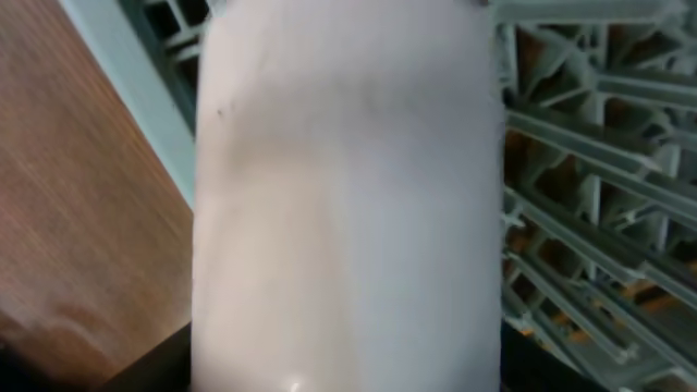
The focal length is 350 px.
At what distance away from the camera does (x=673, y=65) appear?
7.74 inches

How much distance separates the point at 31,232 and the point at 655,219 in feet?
1.262

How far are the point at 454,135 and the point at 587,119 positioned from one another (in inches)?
7.10

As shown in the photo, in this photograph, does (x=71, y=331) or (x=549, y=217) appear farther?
(x=71, y=331)

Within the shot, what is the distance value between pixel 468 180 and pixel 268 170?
36 millimetres

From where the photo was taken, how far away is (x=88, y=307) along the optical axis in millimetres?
206

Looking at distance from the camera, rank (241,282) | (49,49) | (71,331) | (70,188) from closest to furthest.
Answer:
(241,282), (49,49), (70,188), (71,331)

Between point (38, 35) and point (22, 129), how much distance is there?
1.71 inches

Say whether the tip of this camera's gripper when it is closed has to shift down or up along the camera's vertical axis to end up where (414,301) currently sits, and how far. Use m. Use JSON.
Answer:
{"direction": "up", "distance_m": 0.016}

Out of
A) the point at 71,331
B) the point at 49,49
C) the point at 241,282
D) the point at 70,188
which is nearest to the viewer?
the point at 241,282

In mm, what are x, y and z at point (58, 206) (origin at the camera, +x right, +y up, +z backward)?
(-148, -5, -178)

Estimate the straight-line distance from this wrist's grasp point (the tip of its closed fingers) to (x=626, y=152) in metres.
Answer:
0.115

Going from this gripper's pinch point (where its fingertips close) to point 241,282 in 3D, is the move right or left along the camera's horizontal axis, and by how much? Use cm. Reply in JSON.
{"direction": "left", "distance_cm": 1.8}

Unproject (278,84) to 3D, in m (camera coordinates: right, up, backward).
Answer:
(-0.012, 0.019, -0.061)

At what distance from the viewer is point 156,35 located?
13.1 centimetres

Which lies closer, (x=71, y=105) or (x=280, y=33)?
(x=280, y=33)

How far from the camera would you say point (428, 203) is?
0.060 metres

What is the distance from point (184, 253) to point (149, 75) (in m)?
0.108

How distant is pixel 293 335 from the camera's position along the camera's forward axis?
0.057 m

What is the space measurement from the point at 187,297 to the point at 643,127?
0.293 m

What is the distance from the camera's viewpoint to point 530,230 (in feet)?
0.757

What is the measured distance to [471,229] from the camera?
65 mm

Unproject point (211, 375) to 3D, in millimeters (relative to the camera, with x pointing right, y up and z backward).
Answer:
(-26, -33, -65)

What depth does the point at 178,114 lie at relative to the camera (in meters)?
0.139

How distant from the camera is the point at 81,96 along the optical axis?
6.28 inches

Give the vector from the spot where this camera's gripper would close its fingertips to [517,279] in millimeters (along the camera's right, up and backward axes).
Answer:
(119, -24, -152)

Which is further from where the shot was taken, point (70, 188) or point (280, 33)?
point (70, 188)
